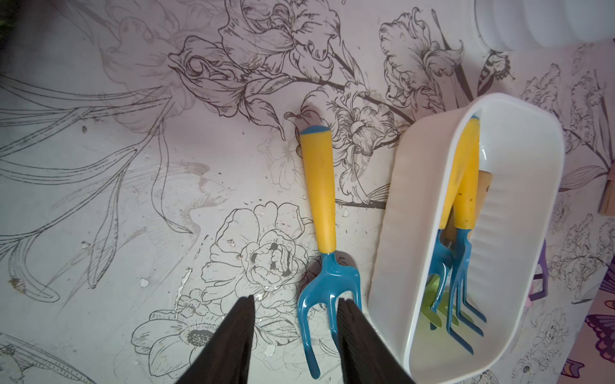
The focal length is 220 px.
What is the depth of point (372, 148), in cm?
21.0
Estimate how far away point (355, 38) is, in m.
0.19
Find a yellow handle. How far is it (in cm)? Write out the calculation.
Location: (317, 144)
Edge pixels: (314, 125), (325, 253)
Size in pixels = √((325 − 314)² + (253 − 125)²) = 128 px
True size ≈ 10.3 cm
Distance = focal length × true size / size in pixels = 220 × 10.3 / 128 = 17.7 cm
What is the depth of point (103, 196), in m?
0.14
